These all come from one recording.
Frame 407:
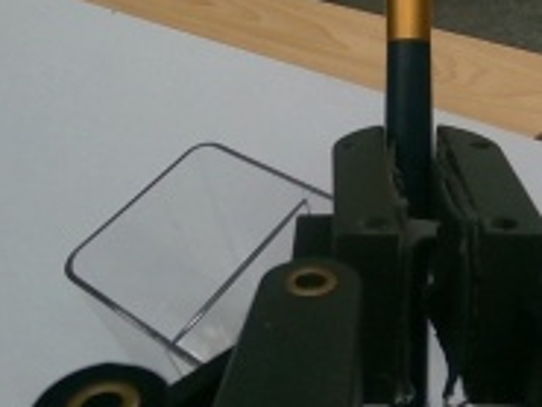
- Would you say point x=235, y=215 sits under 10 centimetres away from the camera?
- no
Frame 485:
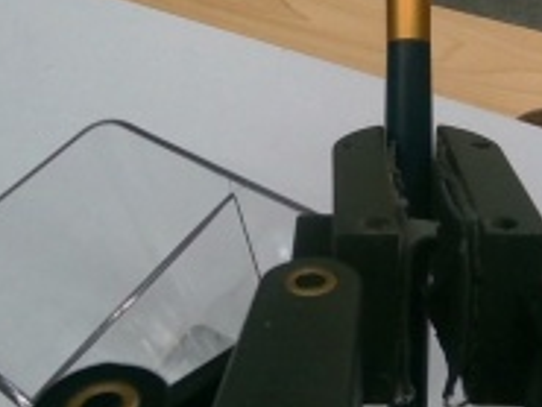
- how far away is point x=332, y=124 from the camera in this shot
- about 30.1 centimetres
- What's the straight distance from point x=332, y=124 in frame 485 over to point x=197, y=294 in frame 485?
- about 16.4 centimetres
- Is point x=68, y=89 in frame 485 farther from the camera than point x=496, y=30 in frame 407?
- no
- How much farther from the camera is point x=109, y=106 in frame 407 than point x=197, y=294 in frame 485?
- 25.3 centimetres
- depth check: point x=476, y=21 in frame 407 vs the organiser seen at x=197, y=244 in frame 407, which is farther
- point x=476, y=21 in frame 407
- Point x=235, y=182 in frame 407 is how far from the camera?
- about 21.1 centimetres
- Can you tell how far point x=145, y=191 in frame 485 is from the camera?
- about 17.2 centimetres
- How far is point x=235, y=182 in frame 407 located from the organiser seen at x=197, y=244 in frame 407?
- about 2.9 centimetres
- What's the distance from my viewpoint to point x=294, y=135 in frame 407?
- about 35.9 centimetres
